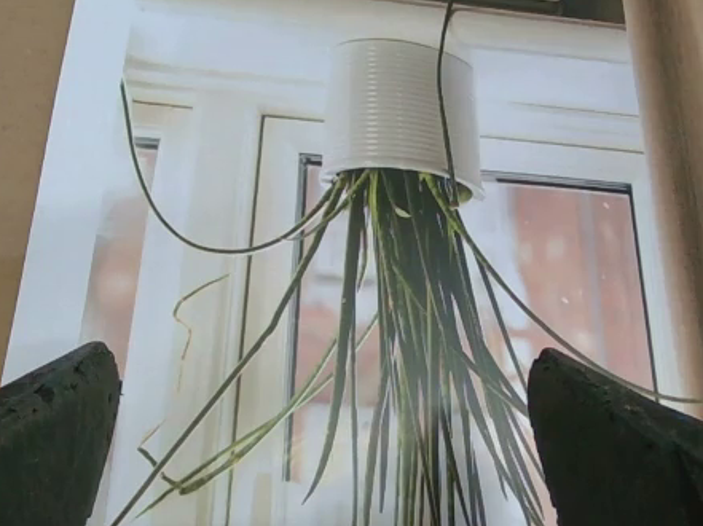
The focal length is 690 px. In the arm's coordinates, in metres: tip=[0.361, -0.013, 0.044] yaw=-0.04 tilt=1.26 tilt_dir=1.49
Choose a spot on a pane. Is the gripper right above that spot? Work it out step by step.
Pane: pixel (555, 236)
Where the gripper would land: (309, 388)
Gap right in the image: about 0.070 m
Gap up in the image: about 0.046 m
Image right, in the arm's axes = (cos(yaw), sin(yaw)) = (cos(-0.04), sin(-0.04)) = (0.999, -0.040)
Image up, in the arm's axes = (-sin(yaw), cos(yaw)) = (0.040, 0.999)
Move = gap right * image right + gap up * image up = 0.070 * (0.999, -0.040) + 0.046 * (0.040, 0.999) = (0.072, 0.043) m
Goal = tip + move = (0.361, -0.013) + (0.072, 0.043) = (0.433, 0.030) m
Distance to move = sqrt(0.072^2 + 0.043^2) = 0.084 m
Lined up (within 0.02 m)? 0.084 >= 0.02, so no
